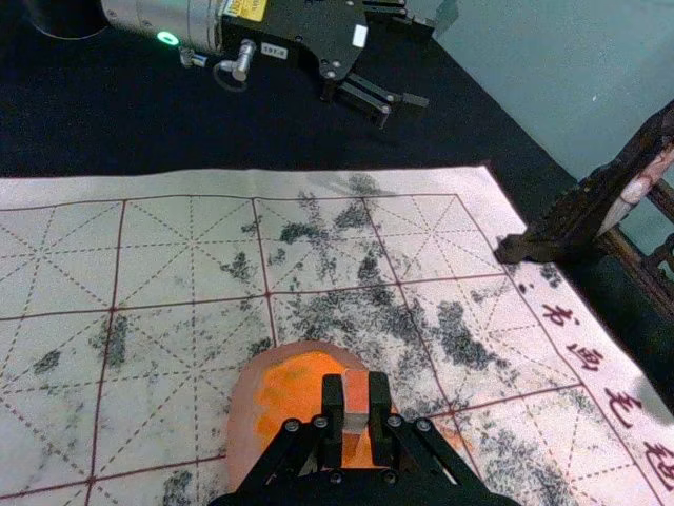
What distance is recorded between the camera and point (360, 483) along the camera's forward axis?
10.6 cm

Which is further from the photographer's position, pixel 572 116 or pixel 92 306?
pixel 572 116

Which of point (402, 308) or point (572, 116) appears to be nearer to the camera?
point (402, 308)

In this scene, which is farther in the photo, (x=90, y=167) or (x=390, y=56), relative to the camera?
(x=390, y=56)

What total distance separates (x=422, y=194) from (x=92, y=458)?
0.320 metres

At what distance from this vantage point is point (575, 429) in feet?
0.830

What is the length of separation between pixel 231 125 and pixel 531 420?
0.362m

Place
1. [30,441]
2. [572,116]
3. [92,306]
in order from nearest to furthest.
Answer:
[30,441]
[92,306]
[572,116]

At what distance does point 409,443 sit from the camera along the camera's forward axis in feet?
0.447

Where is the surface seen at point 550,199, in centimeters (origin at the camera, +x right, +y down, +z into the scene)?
(21.9, -5.4, 41.9)

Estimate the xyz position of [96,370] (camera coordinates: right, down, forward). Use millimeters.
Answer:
(-136, 67, 234)

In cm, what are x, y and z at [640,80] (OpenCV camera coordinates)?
(28.4, -16.0, 38.1)

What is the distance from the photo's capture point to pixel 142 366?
240 millimetres

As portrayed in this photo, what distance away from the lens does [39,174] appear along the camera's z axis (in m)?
0.331

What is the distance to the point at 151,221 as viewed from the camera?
0.314m

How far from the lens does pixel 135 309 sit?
10.41 inches

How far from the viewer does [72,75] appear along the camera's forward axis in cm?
43.7

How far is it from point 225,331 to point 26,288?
13.0cm

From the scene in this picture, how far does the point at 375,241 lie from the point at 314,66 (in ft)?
0.460

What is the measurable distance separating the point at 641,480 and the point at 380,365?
0.530 feet

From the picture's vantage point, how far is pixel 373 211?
1.200 feet

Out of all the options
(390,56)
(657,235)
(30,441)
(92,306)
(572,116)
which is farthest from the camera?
(390,56)

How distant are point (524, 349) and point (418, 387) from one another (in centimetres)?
8.8
